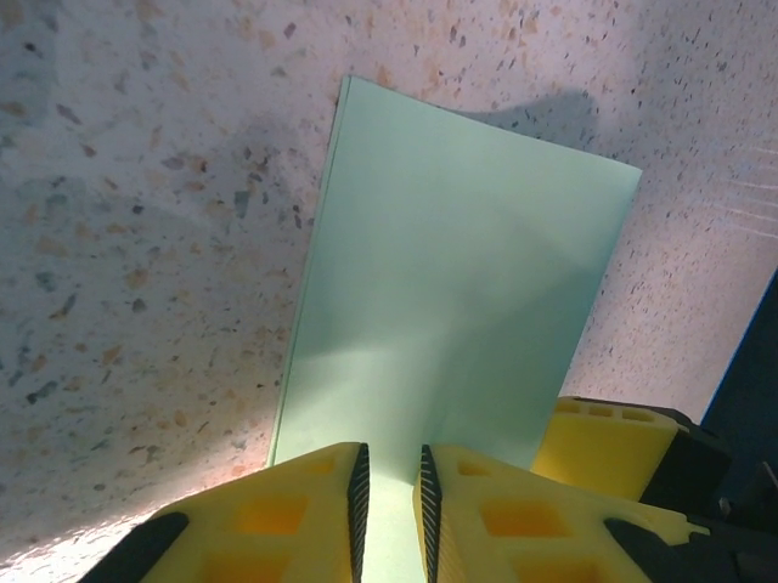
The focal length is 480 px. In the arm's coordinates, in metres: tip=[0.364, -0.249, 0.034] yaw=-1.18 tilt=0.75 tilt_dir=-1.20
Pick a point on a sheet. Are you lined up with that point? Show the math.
Sheet: pixel (462, 267)
Spot straight below the gripper: (330, 408)
Error right in the image ≈ 0.037 m
Error up in the image ≈ 0.026 m
Image right, in the arm's axes = (cos(yaw), sin(yaw)) = (cos(-1.18), sin(-1.18)) = (0.381, -0.925)
Image up, in the arm's axes = (-sin(yaw), cos(yaw)) = (0.925, 0.381)
Move = error right × image right + error up × image up = 0.037 × (0.381, -0.925) + 0.026 × (0.925, 0.381) = (0.038, -0.024) m
Target = tip + move = (0.364, -0.249) + (0.038, -0.024) = (0.402, -0.273) m
Length of the move = √(0.038² + (-0.024)²) = 0.045 m
Lined up (within 0.02 m)? 0.045 ≥ 0.02, so no
